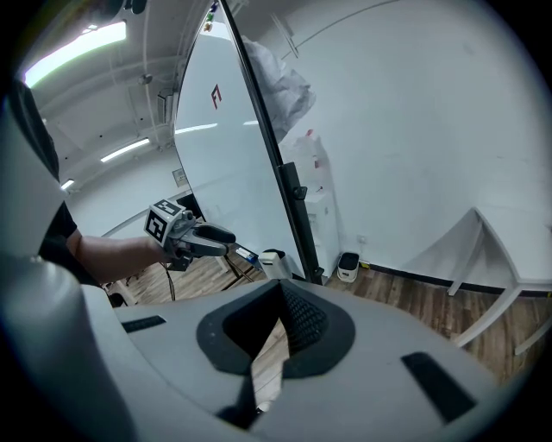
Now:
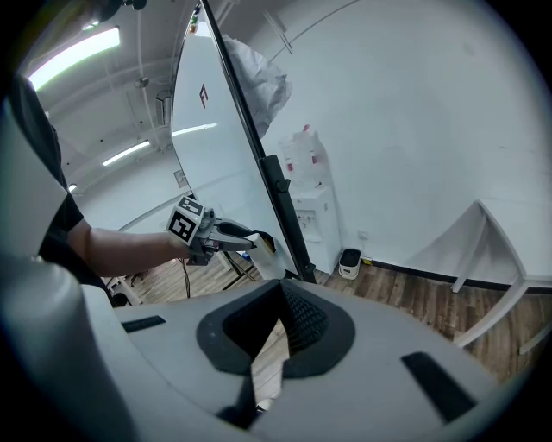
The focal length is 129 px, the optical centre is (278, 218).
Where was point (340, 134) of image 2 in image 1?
[342, 140]
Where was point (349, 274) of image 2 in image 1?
[348, 278]
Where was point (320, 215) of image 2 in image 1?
[320, 219]
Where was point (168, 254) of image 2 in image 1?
moved
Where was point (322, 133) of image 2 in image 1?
[324, 138]
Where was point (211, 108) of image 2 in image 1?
[224, 109]
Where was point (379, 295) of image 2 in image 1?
[377, 298]
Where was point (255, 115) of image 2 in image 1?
[273, 120]
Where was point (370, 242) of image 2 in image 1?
[368, 246]
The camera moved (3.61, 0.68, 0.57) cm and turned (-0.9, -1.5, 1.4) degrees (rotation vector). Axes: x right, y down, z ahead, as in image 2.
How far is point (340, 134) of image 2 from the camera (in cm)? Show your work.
In image 1: (342, 140)
Lens distortion: too large to triangulate
Estimated depth ≈ 80.9 cm
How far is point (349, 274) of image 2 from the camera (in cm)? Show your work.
In image 1: (348, 278)
Lens distortion: too large to triangulate
Estimated depth ≈ 108.4 cm
